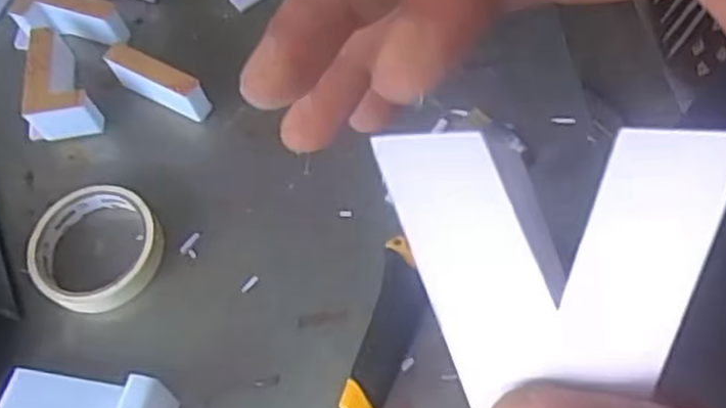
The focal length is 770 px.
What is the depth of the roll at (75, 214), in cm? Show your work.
Edge pixels: (26, 249), (164, 249)
Physical size ~ 10.1 cm
Size in pixels = 164 - 26 = 138 px
Distance = focal length * physical size / size in pixels = 770 * 10.1 / 138 = 56.4 cm
